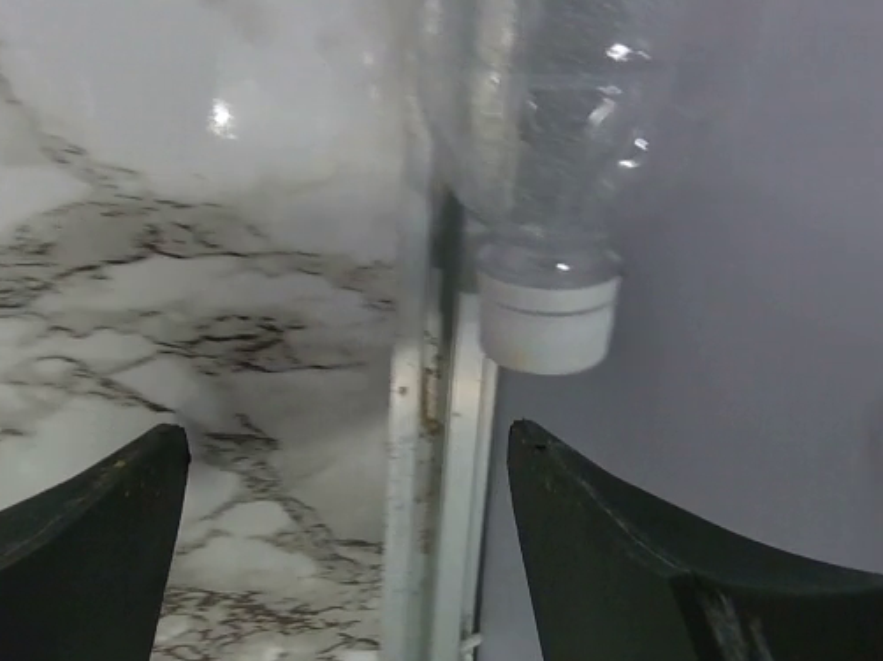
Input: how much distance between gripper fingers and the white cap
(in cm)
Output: 4.8
